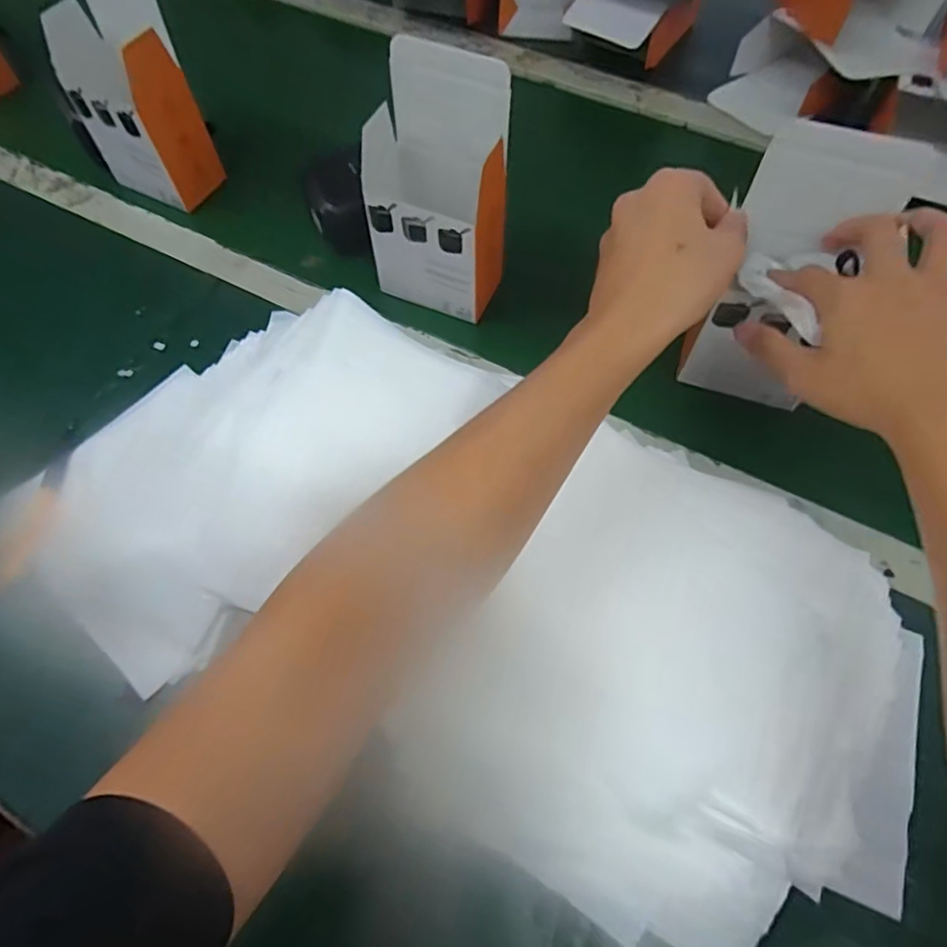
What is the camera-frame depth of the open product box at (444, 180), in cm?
48.7
